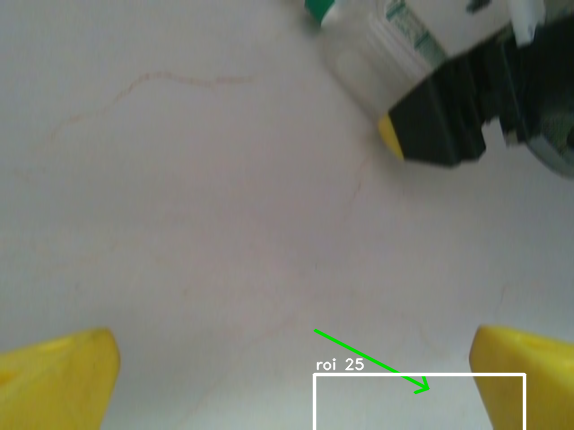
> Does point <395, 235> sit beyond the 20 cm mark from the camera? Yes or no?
Yes.
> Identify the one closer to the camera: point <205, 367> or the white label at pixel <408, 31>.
Point <205, 367>.
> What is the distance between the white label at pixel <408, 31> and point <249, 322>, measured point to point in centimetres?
About 21.9 cm.
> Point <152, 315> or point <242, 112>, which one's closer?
Point <152, 315>.
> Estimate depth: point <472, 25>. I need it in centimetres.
About 40.6 cm.
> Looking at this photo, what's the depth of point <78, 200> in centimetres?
About 17.4 cm.
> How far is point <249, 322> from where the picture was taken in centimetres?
About 19.5 cm.
